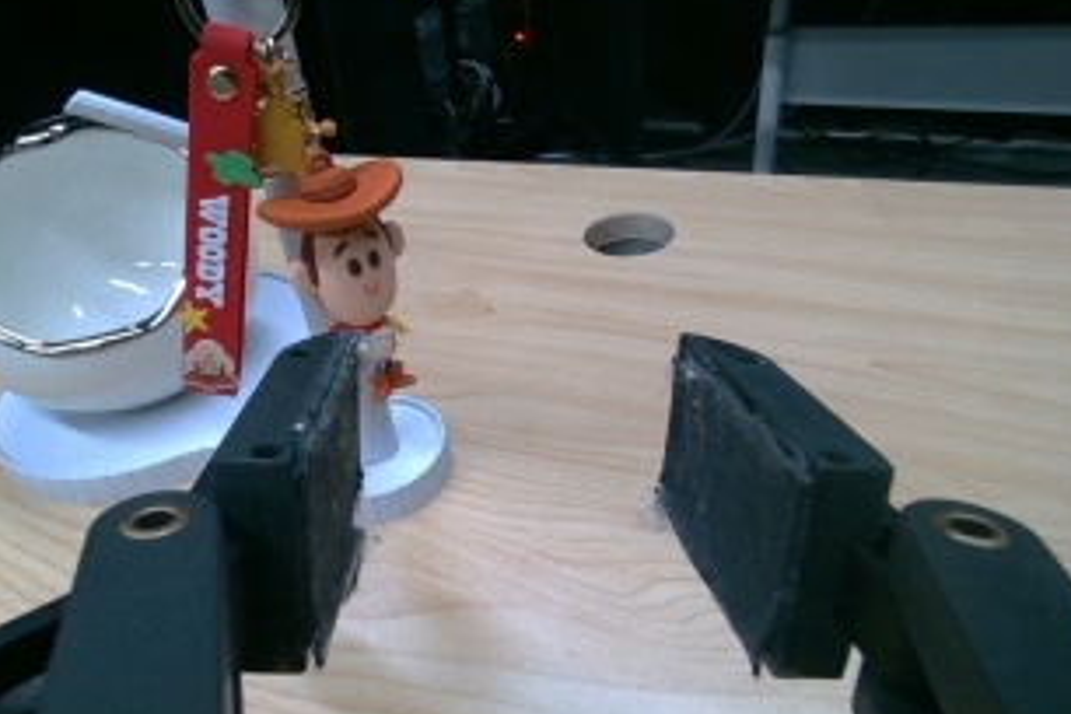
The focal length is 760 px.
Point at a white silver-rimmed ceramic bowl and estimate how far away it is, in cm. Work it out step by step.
Pixel: (54, 239)
Opposite edges: (57, 117), (57, 407)
Span in the image = 407 − 117 = 290 px
Physical span ≈ 12.5 cm
Depth = focal length × physical span / span in the image = 760 × 12.5 / 290 = 32.8 cm
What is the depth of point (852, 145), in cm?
184.7
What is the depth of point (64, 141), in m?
0.328
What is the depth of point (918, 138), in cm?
180.4
